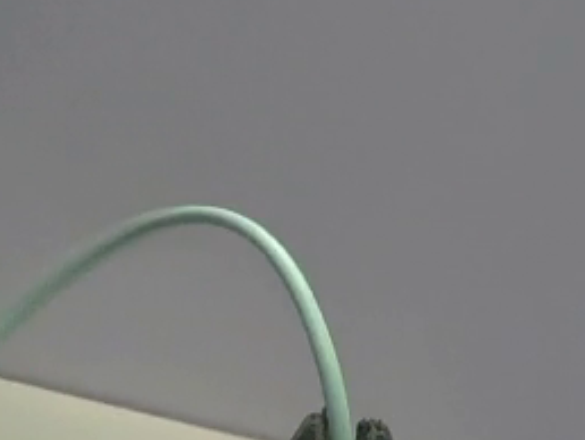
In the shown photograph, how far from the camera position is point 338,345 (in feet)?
3.53

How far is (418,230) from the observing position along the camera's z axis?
1021 millimetres

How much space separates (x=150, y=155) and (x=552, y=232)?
19.30 inches

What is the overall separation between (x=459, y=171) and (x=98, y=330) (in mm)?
433

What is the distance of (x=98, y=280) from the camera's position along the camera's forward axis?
958 millimetres

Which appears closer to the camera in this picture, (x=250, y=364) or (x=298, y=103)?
(x=298, y=103)

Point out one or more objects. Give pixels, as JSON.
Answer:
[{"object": "thin pale green cable", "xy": [275, 252]}]

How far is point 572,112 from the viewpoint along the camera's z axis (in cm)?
99.1

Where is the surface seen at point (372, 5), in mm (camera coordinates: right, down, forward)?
(80, -204, 881)

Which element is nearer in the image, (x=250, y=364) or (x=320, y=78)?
(x=320, y=78)

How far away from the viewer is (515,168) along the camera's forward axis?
101.0cm

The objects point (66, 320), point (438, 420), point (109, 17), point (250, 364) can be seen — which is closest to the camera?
point (109, 17)

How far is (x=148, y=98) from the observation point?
87.7cm

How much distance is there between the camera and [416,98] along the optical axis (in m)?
0.94

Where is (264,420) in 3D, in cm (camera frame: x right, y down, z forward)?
(-3.5, 25.2, 110.4)

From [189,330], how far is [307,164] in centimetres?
23.4

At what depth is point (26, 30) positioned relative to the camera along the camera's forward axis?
2.712 ft

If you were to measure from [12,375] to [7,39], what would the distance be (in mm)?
365
